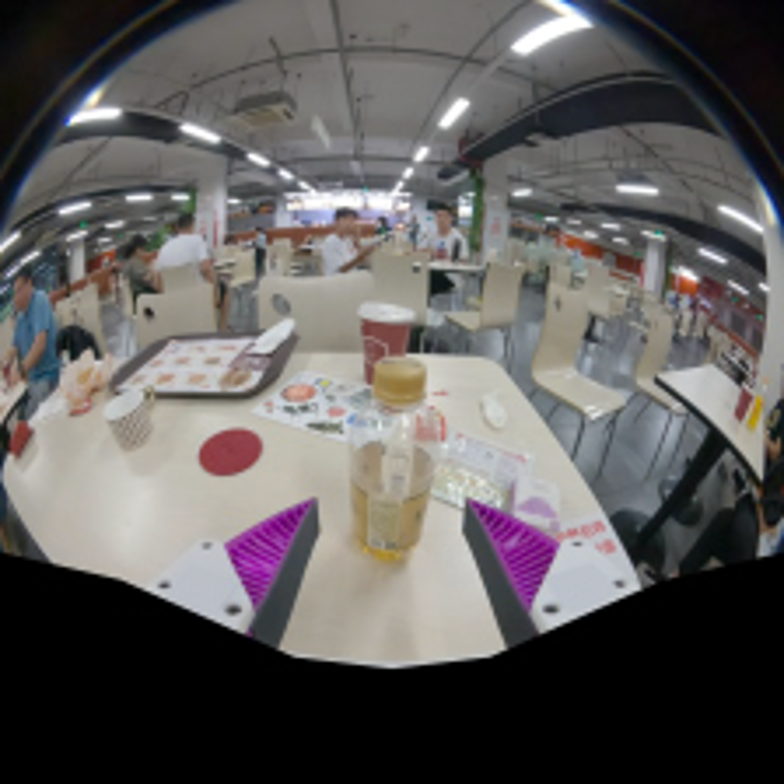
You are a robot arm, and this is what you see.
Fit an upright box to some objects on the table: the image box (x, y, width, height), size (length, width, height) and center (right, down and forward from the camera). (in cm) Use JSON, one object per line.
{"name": "plastic bottle", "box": [350, 357, 94, 203], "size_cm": [4.9, 3.4, 18.0], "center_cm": [0.0, 7.1, 20.4]}

